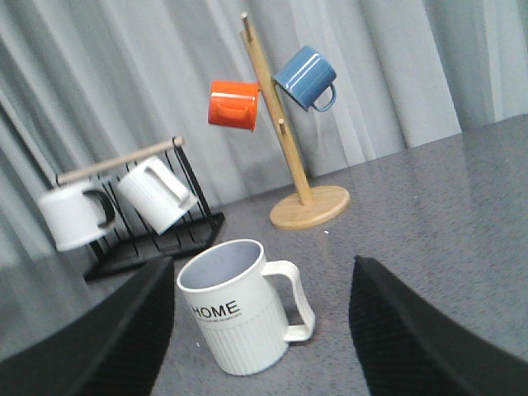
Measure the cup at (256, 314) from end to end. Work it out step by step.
Actual span ≈ 12.1 cm
Opposite edges: (221, 244), (279, 359)
Span in the image = √((279 − 221)² + (359 − 244)²) = 129 px
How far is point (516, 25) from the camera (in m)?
0.662
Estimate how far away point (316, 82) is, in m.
0.577
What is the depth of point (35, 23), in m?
0.757
